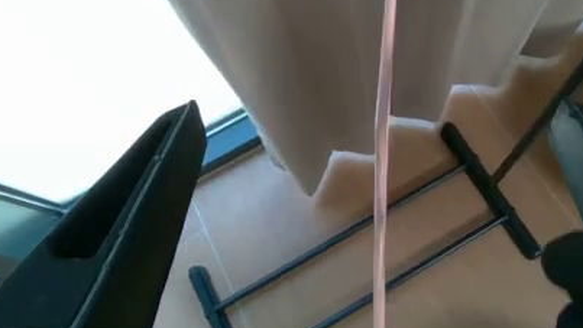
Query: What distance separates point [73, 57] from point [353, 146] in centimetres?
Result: 63.6
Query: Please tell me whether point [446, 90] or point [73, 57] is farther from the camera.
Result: point [446, 90]
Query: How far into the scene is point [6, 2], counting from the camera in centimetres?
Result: 72.7
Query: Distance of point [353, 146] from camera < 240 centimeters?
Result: yes
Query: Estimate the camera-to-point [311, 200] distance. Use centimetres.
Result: 123.7
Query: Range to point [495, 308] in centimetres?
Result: 107.9
